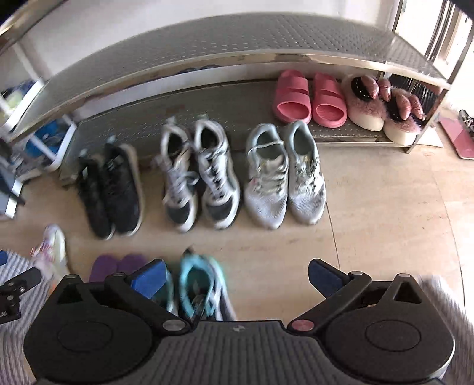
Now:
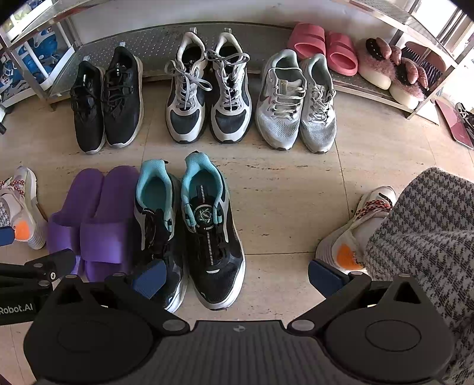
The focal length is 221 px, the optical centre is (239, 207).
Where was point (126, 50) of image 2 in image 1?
[117, 143]
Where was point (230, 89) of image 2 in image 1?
[214, 180]
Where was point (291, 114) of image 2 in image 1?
[277, 192]
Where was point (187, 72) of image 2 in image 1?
[172, 167]
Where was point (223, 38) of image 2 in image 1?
[201, 125]
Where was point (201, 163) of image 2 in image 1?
[192, 262]
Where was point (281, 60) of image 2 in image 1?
[261, 135]
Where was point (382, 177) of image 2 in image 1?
[379, 233]
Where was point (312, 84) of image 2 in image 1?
[293, 158]
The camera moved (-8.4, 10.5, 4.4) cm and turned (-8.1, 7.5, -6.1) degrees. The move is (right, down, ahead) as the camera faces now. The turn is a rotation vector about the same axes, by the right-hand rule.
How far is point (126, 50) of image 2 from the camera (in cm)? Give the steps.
Match in image 1: (117, 143)
Lens distortion: too large to triangulate
Depth ≈ 34.8 cm
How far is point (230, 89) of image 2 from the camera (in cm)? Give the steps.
Match in image 1: (214, 180)
Lens distortion: too large to triangulate
Depth ≈ 39.9 cm
